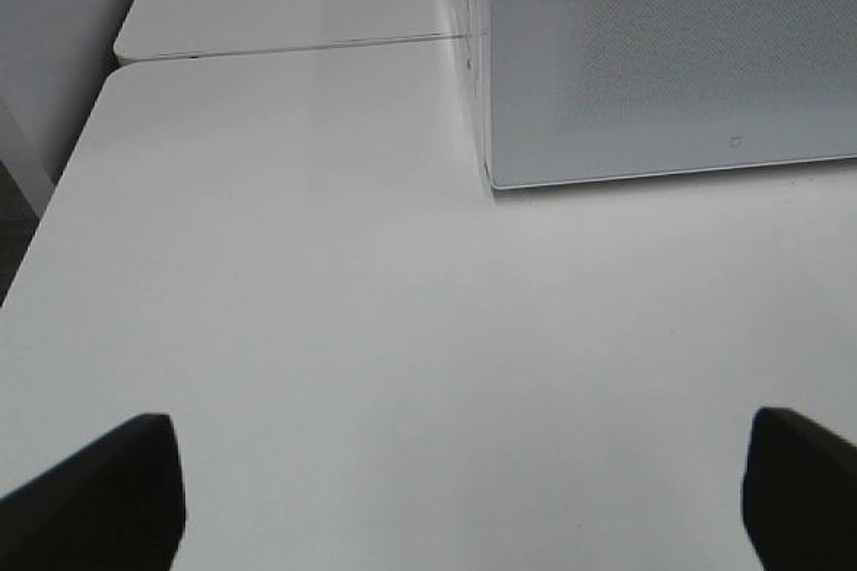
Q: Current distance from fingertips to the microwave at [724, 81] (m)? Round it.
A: 0.41
